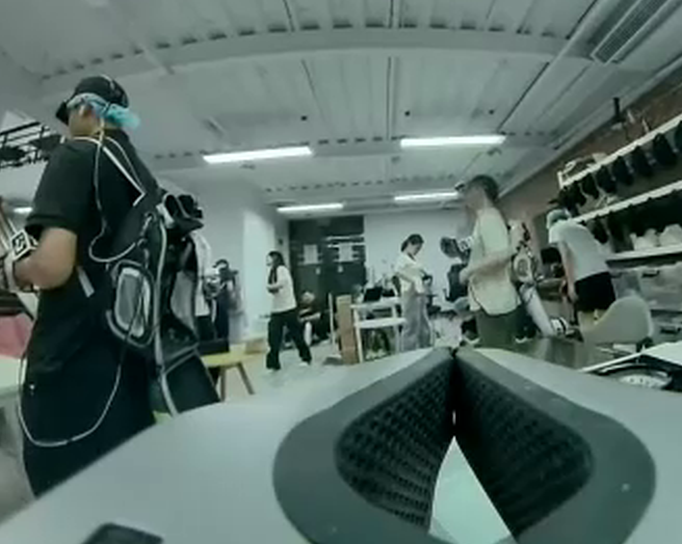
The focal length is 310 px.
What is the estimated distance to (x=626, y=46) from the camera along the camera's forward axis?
1.348m

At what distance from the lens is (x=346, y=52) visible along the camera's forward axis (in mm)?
2026

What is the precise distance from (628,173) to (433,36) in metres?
1.980

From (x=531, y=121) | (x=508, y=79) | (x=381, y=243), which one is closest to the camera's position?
(x=508, y=79)

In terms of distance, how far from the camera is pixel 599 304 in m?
1.899

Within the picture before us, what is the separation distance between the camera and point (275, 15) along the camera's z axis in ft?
6.226

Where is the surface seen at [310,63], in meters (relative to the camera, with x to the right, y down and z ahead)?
(-0.371, -1.786, 2.457)

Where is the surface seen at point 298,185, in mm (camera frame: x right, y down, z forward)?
(-756, -1418, 5339)

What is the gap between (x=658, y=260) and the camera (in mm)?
1729

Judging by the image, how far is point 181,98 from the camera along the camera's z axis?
2967 millimetres

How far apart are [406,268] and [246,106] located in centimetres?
249.4

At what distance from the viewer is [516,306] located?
183.1 cm

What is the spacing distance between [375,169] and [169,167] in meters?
3.048

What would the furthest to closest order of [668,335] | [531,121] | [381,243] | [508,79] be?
1. [381,243]
2. [531,121]
3. [508,79]
4. [668,335]

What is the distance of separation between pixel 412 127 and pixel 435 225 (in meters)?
2.047

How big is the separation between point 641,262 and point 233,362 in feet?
10.401

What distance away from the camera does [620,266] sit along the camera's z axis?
2.111m

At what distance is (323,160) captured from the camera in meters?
4.585

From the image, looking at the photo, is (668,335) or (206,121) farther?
(206,121)

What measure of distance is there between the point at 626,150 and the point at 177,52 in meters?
3.766

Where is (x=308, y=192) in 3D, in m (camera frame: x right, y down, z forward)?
(-0.567, -1.299, 5.262)

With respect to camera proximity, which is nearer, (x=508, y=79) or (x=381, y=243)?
(x=508, y=79)
